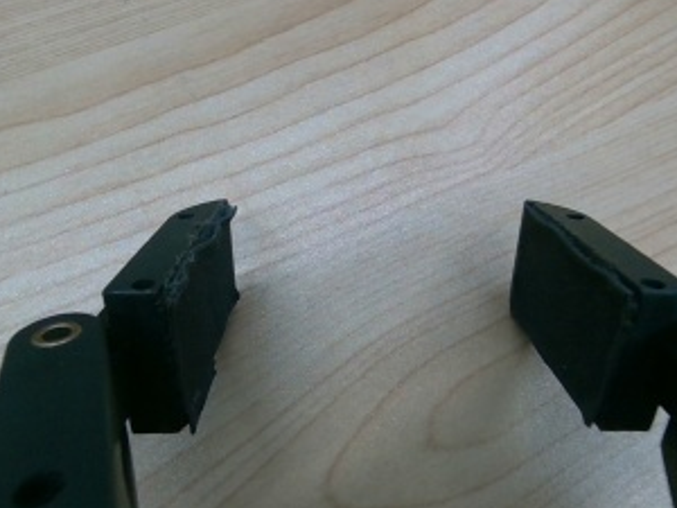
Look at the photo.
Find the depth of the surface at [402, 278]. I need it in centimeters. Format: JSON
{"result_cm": 10.8}
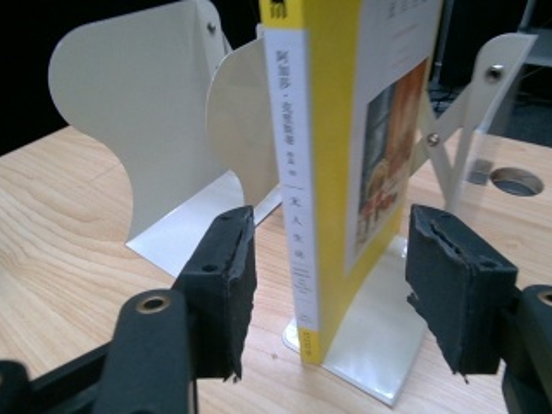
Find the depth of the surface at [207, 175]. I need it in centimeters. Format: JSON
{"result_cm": 39.3}
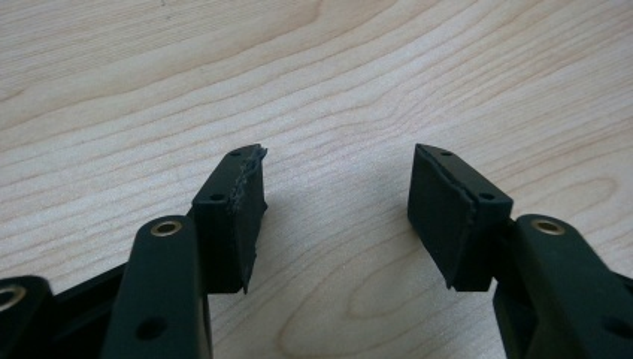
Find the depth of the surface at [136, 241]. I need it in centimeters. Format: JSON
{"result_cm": 6.5}
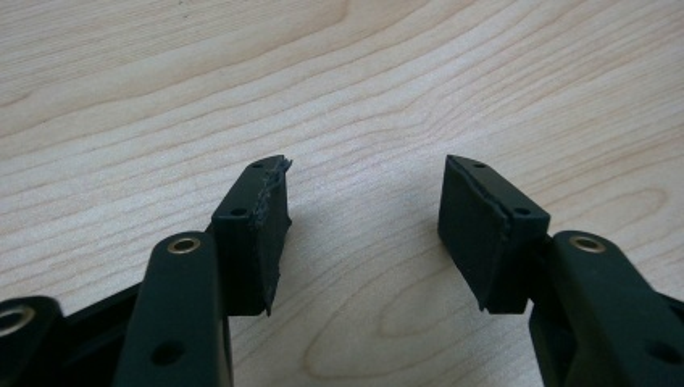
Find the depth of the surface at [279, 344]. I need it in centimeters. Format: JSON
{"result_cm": 9.3}
